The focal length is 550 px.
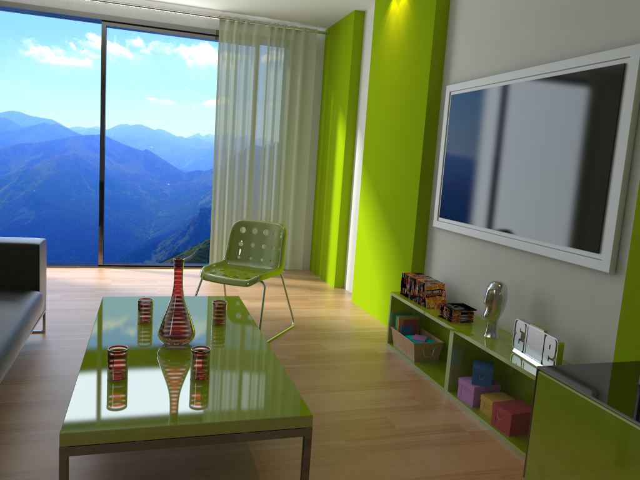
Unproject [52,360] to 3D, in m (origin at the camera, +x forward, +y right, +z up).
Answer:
(3.16, -1.52, -0.69)

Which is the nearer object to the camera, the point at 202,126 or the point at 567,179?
the point at 567,179

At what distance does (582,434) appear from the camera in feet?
5.51

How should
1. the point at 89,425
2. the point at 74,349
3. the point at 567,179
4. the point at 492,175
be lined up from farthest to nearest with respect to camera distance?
the point at 74,349
the point at 492,175
the point at 567,179
the point at 89,425

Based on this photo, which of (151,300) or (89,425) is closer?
(89,425)

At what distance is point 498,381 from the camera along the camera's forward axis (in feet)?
9.93

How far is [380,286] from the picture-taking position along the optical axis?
14.4ft

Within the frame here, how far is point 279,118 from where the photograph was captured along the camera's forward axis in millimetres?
5819

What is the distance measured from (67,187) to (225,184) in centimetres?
664

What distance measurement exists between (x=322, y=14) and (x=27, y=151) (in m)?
7.73

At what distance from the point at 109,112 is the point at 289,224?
6847mm

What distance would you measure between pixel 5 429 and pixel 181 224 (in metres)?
9.72

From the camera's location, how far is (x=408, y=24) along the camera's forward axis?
13.3ft

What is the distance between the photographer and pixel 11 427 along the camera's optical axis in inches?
94.0

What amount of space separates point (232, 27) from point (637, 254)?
4618mm

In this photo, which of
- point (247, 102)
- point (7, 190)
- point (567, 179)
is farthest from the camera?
point (7, 190)

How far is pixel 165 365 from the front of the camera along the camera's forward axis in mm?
2289

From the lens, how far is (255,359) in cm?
242

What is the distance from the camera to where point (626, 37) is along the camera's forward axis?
231cm

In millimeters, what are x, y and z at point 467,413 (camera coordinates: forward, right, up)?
(2838, 754, -888)

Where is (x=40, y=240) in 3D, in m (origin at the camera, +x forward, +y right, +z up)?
(3.42, -1.72, -0.01)

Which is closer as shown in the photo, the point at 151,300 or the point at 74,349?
the point at 151,300

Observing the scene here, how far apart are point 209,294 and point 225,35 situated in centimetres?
260
